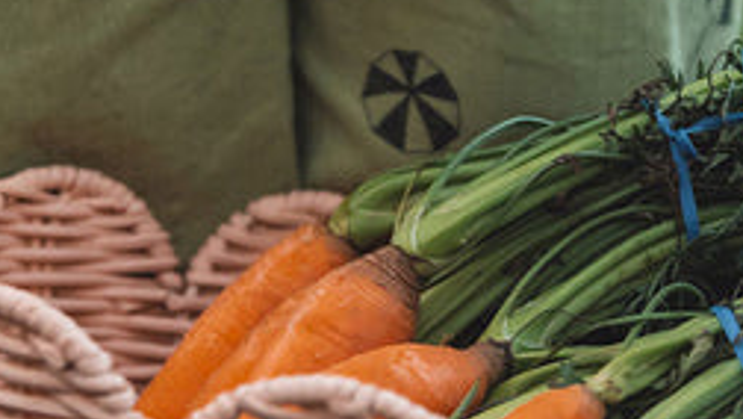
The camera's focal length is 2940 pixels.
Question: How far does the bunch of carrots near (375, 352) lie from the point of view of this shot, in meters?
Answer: That's 0.836 m.

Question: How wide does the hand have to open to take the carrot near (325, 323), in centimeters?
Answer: Around 2.4 cm, I'd say.

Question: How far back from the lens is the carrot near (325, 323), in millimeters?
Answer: Estimated at 860 mm.

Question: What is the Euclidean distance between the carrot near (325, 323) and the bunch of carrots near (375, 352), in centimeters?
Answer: Approximately 2.9 cm.

